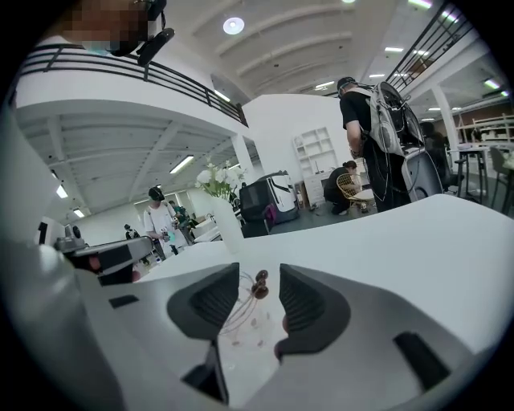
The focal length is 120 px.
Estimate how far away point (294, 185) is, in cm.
318.2
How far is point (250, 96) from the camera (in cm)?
493.9
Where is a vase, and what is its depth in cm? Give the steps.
Pixel: (227, 223)
Edges: (217, 227), (237, 220)
Apparent span = √((237 − 217)² + (227 − 220)²) = 21 px
Real span ≈ 7.2 cm
Depth = focal length × real span ÷ apparent span = 120 × 7.2 ÷ 21 = 41.1 cm
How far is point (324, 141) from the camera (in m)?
2.875
